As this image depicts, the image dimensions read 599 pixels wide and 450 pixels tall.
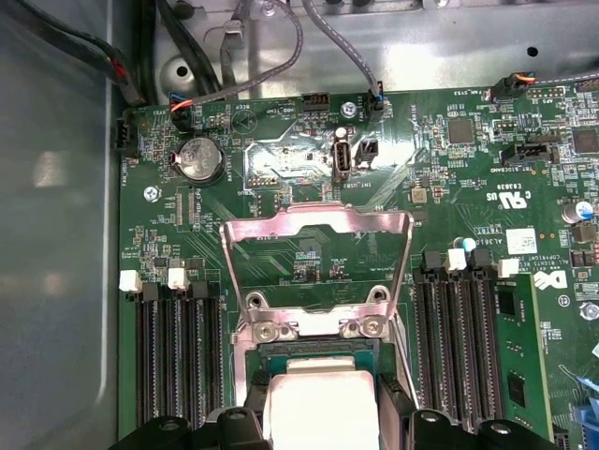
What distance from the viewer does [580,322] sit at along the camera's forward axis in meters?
0.162

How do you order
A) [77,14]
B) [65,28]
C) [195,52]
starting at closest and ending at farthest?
[65,28], [77,14], [195,52]

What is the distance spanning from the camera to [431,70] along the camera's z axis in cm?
19.2

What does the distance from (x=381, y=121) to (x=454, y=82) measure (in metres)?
0.050

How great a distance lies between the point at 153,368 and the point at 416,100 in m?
0.172

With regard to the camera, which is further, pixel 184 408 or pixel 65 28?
pixel 184 408

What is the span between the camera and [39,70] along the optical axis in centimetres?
12.9

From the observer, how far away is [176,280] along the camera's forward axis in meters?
0.150

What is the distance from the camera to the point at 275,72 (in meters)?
0.160

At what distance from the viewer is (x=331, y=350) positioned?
157 millimetres

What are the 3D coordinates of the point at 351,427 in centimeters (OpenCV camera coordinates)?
(1.9, 7.0, 13.1)

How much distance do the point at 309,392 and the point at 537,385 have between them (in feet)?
0.271

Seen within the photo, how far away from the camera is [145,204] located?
173 mm

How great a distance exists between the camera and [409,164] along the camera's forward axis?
0.566ft

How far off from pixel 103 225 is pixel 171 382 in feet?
0.248

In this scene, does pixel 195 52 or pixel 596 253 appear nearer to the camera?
pixel 596 253

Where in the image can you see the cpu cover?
(375, 221)

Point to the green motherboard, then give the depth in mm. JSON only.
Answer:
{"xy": [449, 187], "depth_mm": 171}

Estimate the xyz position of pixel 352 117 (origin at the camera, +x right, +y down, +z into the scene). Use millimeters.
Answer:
(26, -53, 176)
